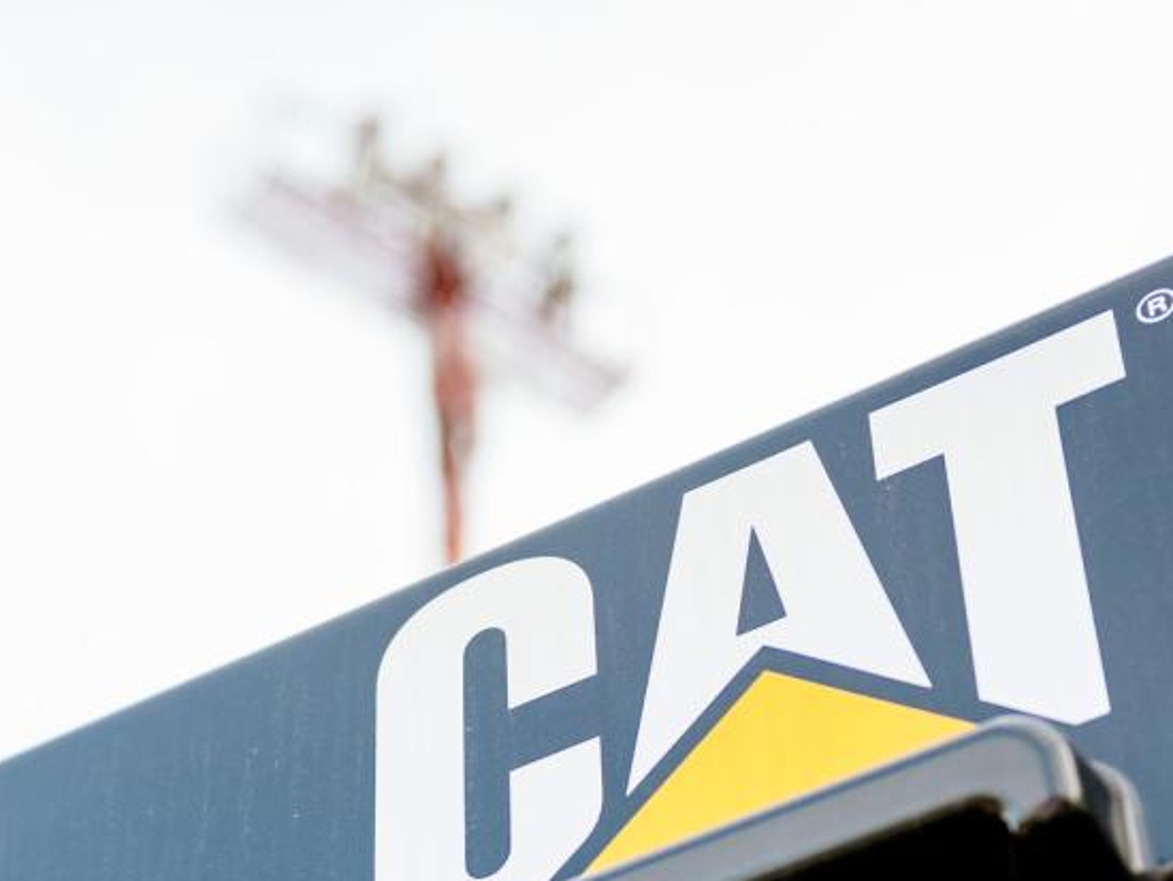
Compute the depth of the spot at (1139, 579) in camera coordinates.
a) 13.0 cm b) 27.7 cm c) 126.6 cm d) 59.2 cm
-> c)
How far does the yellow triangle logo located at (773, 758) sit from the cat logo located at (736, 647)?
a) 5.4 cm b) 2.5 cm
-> a)
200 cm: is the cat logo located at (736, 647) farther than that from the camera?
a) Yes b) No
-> b)
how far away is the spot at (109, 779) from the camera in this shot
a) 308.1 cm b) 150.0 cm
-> b)
